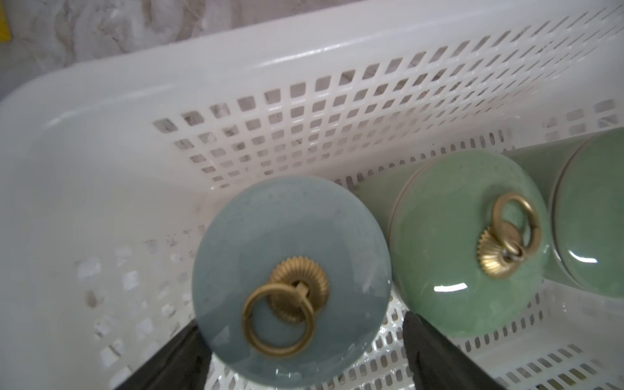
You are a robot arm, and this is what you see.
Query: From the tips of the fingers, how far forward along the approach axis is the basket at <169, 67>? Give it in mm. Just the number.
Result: 13
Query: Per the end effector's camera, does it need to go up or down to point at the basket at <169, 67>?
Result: up
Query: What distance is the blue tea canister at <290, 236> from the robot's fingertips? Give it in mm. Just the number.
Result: 44
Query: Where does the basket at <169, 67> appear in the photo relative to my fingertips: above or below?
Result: above
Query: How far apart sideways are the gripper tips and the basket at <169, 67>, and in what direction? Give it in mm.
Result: left by 42
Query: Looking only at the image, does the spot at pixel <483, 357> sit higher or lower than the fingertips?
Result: lower
